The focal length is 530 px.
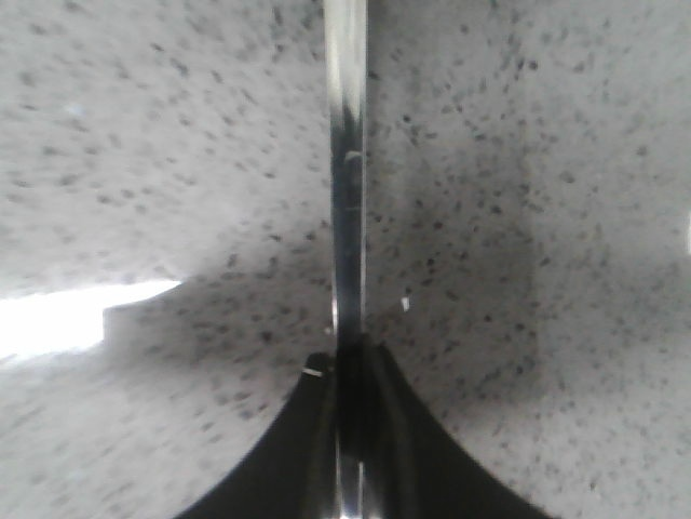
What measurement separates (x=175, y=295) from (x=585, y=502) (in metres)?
0.122

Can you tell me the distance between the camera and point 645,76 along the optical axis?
12.5 cm

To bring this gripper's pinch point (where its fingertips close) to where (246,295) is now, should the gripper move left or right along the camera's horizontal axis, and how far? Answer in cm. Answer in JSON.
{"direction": "left", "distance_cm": 2.6}

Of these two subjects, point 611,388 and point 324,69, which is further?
point 611,388

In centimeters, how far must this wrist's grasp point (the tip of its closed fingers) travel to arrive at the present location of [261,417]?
3.0

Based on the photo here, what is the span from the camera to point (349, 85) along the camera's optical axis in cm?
11.8

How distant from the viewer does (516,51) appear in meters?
0.121

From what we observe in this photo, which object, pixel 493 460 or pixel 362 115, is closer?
pixel 362 115

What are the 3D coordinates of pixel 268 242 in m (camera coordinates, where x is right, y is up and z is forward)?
(-0.017, 0.001, 0.124)

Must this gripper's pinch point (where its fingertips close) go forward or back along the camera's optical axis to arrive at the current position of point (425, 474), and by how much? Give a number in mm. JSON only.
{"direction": "back", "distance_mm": 47}

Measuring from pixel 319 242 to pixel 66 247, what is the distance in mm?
57

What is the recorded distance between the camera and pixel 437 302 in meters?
0.131

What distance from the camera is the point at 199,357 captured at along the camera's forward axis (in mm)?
128

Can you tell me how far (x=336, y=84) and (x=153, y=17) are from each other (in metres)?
0.040

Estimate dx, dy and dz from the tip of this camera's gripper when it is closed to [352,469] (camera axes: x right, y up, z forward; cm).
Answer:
(-0.1, -2.1, 1.0)

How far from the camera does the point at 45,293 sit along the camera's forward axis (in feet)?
0.398

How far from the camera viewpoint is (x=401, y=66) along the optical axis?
11.9 cm

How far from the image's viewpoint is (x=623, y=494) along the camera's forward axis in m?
0.146

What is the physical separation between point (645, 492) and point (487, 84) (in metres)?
0.118

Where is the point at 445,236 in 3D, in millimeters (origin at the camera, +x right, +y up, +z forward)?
(25, 3, 128)

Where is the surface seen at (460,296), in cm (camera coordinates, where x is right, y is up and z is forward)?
(2.9, -1.2, 13.1)

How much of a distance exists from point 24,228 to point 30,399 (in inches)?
1.60

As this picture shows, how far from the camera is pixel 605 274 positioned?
13.4cm
